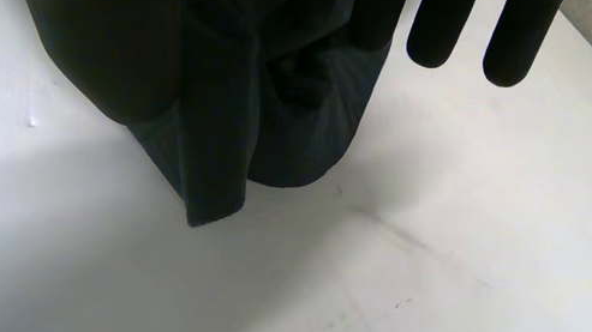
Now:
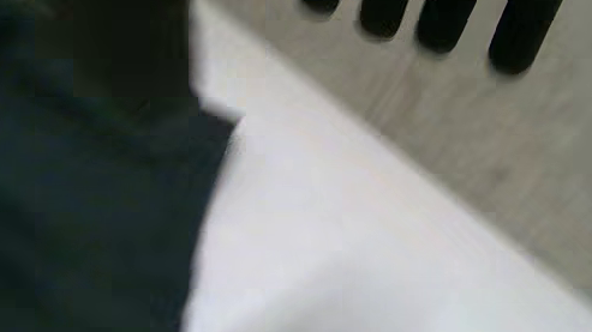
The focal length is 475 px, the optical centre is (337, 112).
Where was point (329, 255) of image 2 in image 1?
[464, 65]
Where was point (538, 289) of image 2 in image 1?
out of view
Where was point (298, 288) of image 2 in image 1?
[428, 84]
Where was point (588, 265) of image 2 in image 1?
out of view
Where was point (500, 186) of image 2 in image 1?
out of view
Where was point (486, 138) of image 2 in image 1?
out of view
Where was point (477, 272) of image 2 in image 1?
out of view
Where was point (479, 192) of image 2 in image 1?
out of view
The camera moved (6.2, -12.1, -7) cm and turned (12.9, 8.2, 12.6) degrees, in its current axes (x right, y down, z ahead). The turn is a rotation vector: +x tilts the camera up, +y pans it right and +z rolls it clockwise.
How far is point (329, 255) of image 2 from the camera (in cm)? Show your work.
Match in image 1: (464, 65)
Lens distortion: small
Without the rotation = (464, 65) rotated by (-12.9, -8.2, -12.6) degrees = (392, 153)
Parallax in y = 153 - 255 = -102 px
Pixels from centre = 153 - 112 = 41 px
Depth = (focal length * move down - pixels from centre * move ahead) / parallax = (475 * (-12.1) - 41 * (-7)) / (-102) = (-5747.5 - (-287)) / (-102) = -5460.5 / (-102) = 53.5 cm
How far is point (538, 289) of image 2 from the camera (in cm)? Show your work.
Match in image 1: out of view, so can't triangulate
Estimated depth ≈ 61.8 cm
